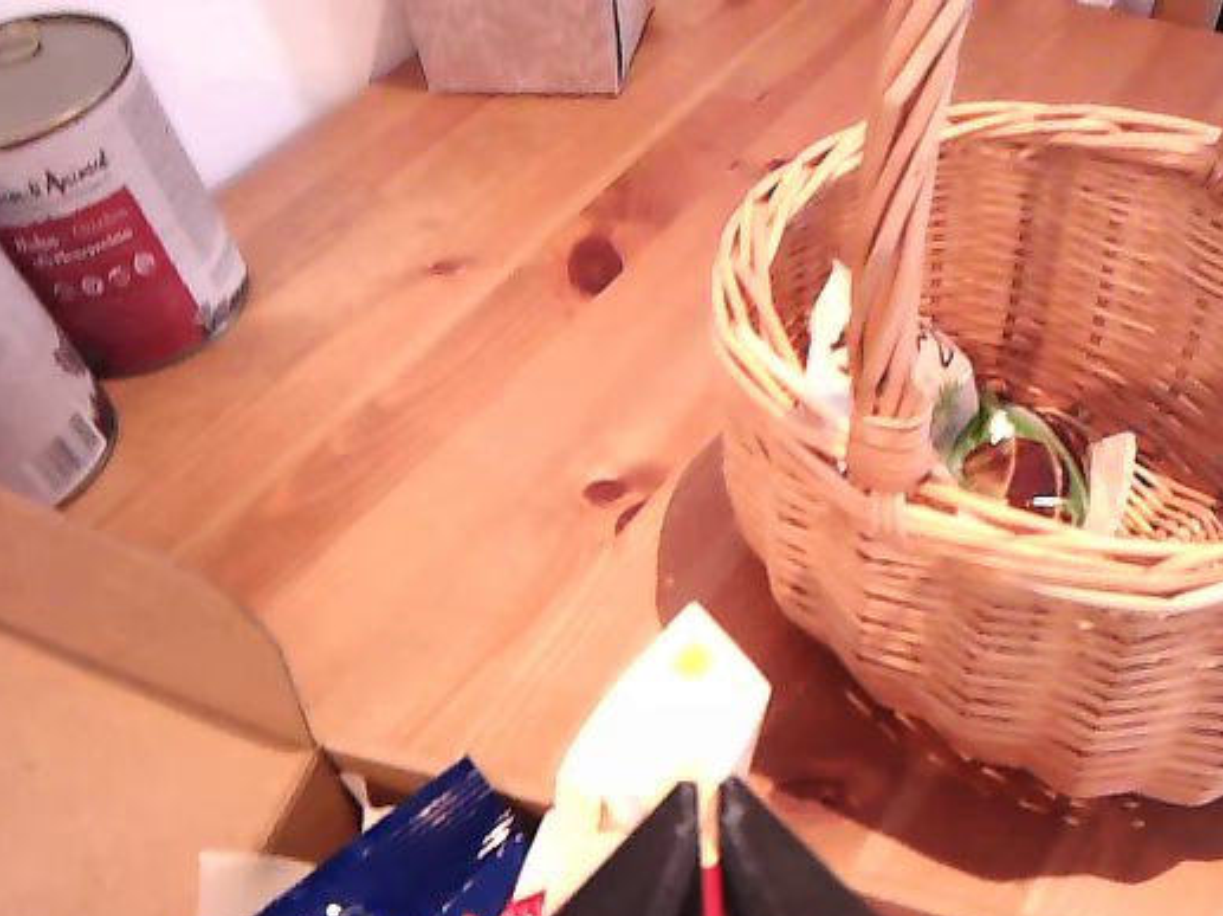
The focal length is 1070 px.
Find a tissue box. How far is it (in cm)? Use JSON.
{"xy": [479, 46], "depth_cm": 58.2}
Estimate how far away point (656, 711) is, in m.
0.228
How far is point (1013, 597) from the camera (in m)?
0.248
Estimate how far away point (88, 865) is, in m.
0.267
